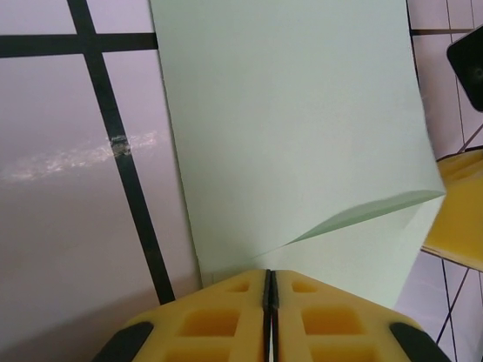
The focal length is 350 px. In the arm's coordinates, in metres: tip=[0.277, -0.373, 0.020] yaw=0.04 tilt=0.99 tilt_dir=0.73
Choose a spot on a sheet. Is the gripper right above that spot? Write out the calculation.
Sheet: at (285, 106)
Going straight down, the gripper lands at: (244, 279)
Offset right in the picture ≈ 0.013 m
Offset up in the picture ≈ 0.053 m
Picture right, in the arm's axes = (cos(yaw), sin(yaw)) = (cos(0.04), sin(0.04)) = (0.999, 0.040)
Picture up, in the arm's axes = (-sin(yaw), cos(yaw)) = (-0.040, 0.999)
Move = offset right × picture right + offset up × picture up = 0.013 × (0.999, 0.040) + 0.053 × (-0.040, 0.999) = (0.011, 0.053) m
Goal = tip + move = (0.277, -0.373) + (0.011, 0.053) = (0.288, -0.320) m
Distance to move = √(0.011² + 0.053²) = 0.054 m
Lined up (within 0.02 m)? 0.054 ≥ 0.02, so no
